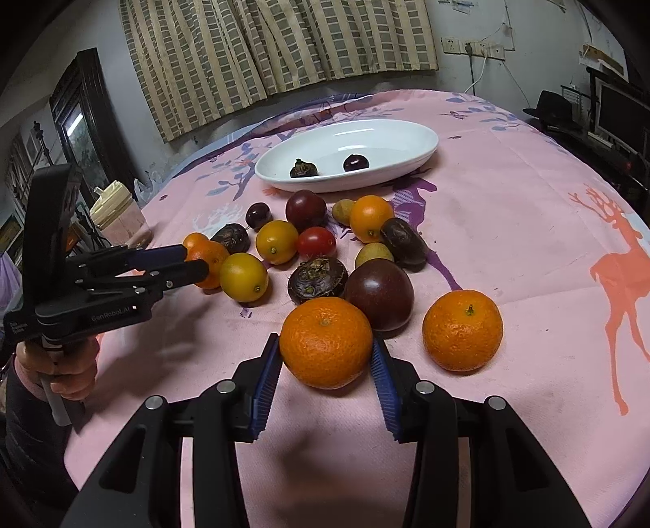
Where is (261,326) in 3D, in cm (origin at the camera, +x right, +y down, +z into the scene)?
(-4.6, 3.5, 16.9)

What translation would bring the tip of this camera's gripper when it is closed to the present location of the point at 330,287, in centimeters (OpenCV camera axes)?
(0.2, -3.0, 2.9)

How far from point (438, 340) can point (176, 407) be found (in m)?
0.113

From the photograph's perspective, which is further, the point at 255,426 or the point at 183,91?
the point at 183,91

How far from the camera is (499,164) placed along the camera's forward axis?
241 millimetres

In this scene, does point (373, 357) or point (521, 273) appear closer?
point (373, 357)

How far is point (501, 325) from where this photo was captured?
0.331ft

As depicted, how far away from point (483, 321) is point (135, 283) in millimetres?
192

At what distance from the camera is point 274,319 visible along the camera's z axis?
0.171m

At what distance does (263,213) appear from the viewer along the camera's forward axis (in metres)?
0.244

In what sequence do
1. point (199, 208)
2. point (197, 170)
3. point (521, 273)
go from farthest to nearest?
point (197, 170) → point (199, 208) → point (521, 273)

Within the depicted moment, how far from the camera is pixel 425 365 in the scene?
0.403 feet

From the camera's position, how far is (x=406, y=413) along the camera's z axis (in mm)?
67

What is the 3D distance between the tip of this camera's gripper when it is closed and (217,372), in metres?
0.084

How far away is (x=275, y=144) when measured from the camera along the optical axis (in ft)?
1.636

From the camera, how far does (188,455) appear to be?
0.343ft

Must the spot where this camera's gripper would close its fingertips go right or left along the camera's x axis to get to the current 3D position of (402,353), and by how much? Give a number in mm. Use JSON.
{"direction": "right", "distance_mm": 41}

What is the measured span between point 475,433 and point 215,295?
0.686 ft

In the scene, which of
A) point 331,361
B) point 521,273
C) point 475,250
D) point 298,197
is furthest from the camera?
point 298,197

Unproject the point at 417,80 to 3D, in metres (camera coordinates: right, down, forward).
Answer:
(0.412, -0.895, 0.826)

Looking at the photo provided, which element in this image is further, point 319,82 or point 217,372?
point 319,82

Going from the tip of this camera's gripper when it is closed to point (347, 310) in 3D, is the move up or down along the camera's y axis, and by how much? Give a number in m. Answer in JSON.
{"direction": "up", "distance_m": 0.021}

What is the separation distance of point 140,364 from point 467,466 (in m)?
0.251

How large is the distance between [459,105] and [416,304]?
2.112ft

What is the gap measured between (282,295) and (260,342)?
4.2 centimetres

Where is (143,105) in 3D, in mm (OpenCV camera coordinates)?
(-1082, -1014, 909)

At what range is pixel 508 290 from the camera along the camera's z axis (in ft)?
0.444
